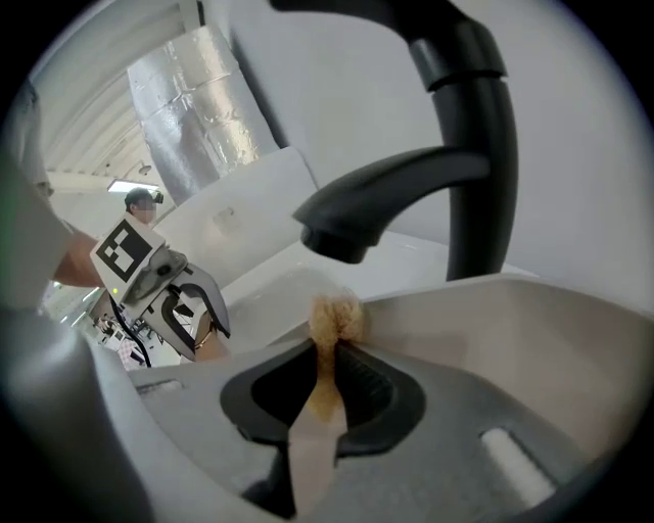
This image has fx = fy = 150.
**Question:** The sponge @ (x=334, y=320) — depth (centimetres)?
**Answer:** roughly 9.6 cm

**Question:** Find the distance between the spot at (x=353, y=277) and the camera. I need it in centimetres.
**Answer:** roughly 19.4 cm

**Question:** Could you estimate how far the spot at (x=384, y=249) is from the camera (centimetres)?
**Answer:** roughly 19.9 cm

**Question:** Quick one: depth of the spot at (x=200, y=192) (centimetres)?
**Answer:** roughly 30.7 cm

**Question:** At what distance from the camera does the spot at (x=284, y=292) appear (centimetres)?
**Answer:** roughly 23.4 cm

